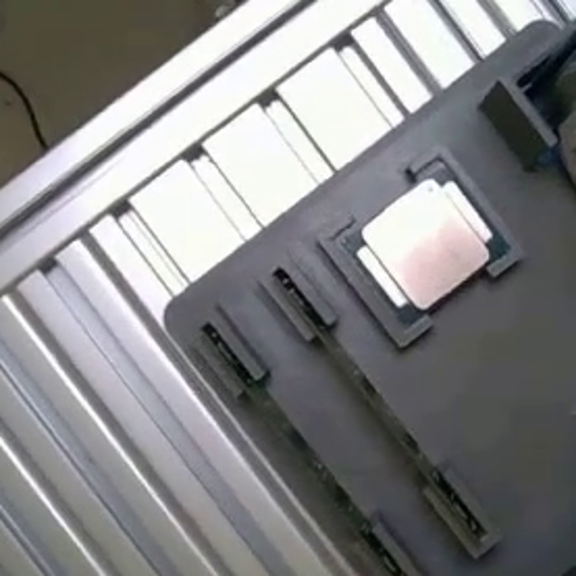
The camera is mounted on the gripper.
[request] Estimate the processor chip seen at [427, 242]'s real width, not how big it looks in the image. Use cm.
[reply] 5.0 centimeters.
